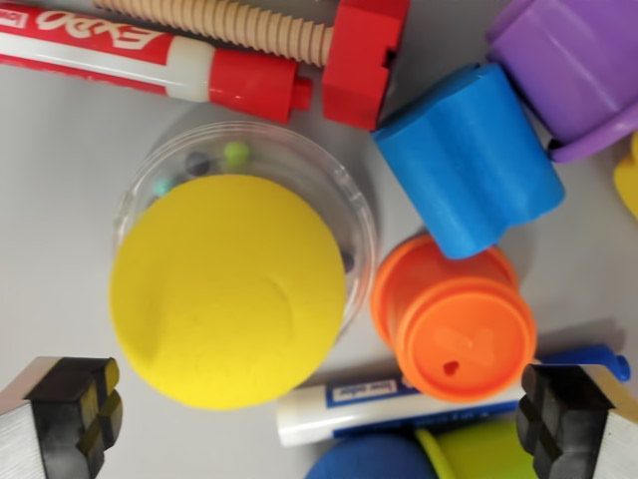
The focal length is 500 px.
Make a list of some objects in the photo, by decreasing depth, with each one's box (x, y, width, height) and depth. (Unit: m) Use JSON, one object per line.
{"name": "green toy cup", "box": [416, 420, 120, 59], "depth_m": 0.169}
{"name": "clear round container", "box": [115, 122, 261, 210], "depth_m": 0.160}
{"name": "orange toy cup", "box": [371, 236, 165, 166], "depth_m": 0.149}
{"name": "blue plastic block", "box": [373, 64, 192, 194], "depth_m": 0.134}
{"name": "red wooden toy bolt", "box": [94, 0, 316, 130], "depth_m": 0.128}
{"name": "purple toy cup", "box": [487, 0, 151, 163], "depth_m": 0.116}
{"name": "yellow round block", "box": [111, 175, 235, 234], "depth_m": 0.115}

